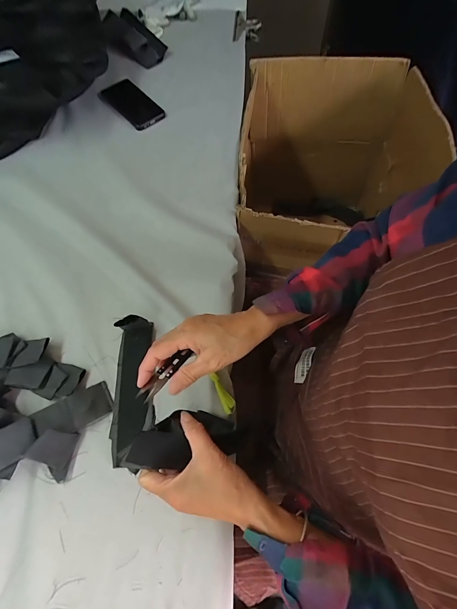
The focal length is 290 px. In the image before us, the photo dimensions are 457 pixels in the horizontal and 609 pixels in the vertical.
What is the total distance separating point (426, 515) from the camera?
0.574 feet

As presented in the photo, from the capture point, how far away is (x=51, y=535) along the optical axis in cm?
36.0

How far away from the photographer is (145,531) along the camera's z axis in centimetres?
35.9

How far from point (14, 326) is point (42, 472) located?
0.753 ft

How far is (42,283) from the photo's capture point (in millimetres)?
489

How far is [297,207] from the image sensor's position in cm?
107.8

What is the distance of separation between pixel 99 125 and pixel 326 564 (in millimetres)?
831

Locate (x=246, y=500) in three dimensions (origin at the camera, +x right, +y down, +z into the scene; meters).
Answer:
(0.017, 0.189, 0.280)

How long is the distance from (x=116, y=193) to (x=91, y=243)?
4.43 inches

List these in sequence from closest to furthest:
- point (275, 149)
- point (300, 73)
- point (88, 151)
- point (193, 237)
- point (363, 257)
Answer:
point (363, 257)
point (193, 237)
point (88, 151)
point (300, 73)
point (275, 149)

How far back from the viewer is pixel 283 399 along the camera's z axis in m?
0.50

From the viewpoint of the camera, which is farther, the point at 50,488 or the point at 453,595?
the point at 50,488

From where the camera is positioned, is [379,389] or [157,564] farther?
[157,564]

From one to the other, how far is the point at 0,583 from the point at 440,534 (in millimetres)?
468

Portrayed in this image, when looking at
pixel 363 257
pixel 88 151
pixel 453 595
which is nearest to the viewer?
pixel 453 595

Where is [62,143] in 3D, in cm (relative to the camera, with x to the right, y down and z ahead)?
(-35.6, -34.4, 62.4)

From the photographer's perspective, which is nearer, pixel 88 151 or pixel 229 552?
pixel 229 552

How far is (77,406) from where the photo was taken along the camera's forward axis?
0.39 meters

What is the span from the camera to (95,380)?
0.43 m

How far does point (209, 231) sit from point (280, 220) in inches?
4.96

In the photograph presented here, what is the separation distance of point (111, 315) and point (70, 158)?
362 millimetres

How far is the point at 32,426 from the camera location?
374 mm

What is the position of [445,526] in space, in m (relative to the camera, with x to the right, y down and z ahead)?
(0.124, 0.127, 0.167)
